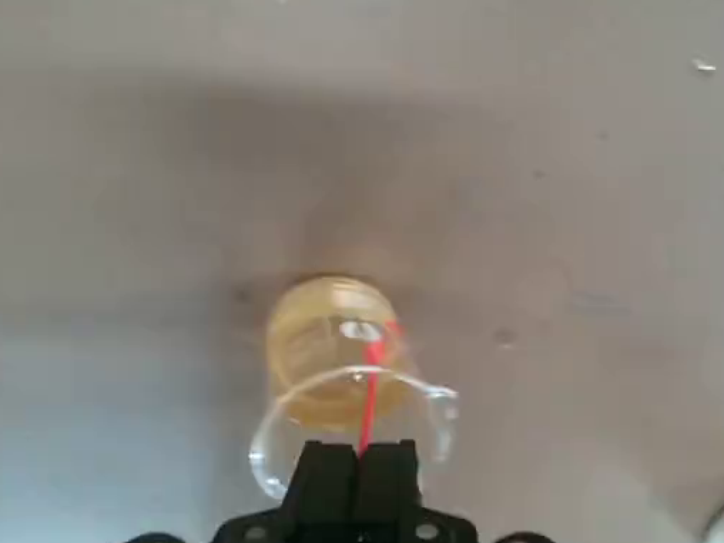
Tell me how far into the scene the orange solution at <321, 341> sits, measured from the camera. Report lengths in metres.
0.228 m.
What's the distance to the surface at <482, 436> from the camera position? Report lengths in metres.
0.347 m.
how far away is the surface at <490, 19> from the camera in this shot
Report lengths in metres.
0.246 m.
